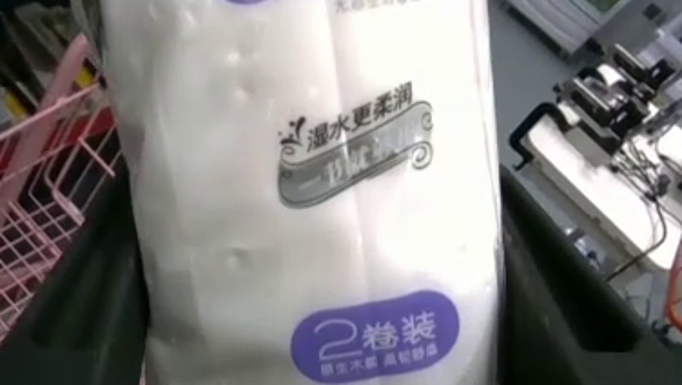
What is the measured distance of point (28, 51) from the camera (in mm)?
1002

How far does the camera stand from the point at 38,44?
1.02 m

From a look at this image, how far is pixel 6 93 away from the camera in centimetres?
94.1

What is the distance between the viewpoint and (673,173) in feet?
5.68

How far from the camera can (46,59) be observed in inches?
39.56

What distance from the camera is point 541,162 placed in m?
1.73
